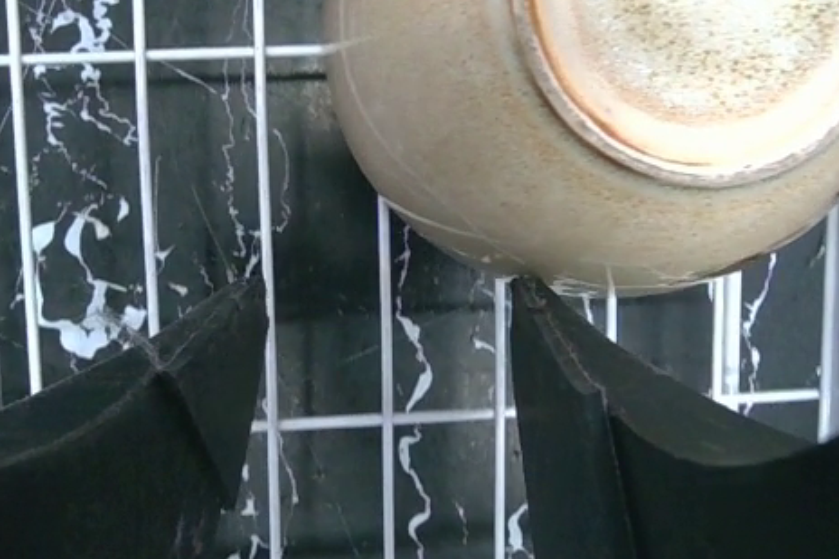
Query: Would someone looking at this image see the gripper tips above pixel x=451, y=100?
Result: no
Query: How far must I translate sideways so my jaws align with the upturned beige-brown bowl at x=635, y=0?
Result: right 0.038 m
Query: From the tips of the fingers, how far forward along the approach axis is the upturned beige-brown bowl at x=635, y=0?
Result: 0.011 m
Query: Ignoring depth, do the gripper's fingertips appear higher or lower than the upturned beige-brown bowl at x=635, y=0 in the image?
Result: lower
